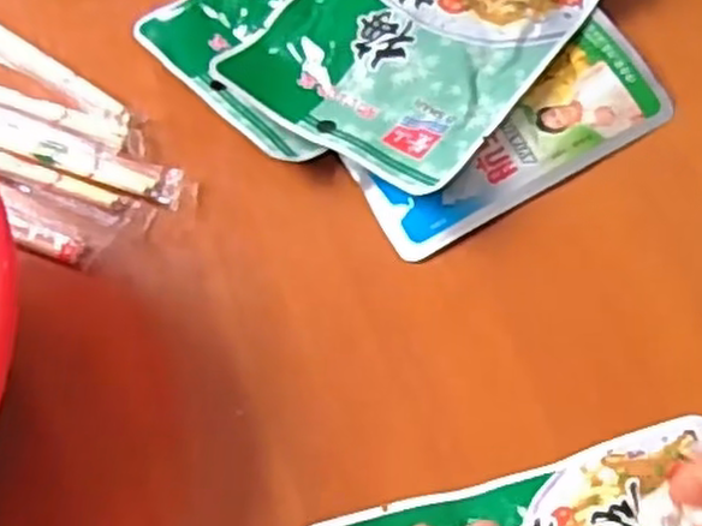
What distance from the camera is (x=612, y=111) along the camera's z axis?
0.339 m

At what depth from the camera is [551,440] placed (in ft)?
0.954

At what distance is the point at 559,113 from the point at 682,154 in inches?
2.04

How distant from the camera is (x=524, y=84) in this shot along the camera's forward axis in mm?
343

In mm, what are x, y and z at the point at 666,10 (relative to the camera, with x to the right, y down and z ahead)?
(137, -111, 361)

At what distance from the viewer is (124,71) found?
1.295ft

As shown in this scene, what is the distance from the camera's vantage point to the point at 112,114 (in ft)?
1.251

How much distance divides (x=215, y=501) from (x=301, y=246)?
3.85 inches

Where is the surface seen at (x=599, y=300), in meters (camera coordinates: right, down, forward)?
(0.091, 0.014, 0.308)

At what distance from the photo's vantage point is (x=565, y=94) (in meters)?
0.345

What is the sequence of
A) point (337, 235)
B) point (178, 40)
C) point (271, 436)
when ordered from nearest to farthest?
point (271, 436) < point (337, 235) < point (178, 40)

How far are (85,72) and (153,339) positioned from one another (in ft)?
0.428

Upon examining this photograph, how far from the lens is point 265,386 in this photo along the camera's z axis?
1.044ft

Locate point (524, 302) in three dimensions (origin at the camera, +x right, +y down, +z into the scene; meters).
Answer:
(0.064, 0.014, 0.314)

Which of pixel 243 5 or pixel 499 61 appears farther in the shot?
pixel 243 5

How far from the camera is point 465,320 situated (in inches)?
12.47

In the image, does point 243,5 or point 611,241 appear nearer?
point 611,241

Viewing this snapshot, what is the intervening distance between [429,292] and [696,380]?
102 mm

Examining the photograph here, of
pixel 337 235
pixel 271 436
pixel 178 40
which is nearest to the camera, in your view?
pixel 271 436

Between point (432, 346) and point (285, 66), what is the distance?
13.3cm

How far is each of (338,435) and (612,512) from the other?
0.097 m

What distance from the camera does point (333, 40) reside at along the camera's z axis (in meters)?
0.366
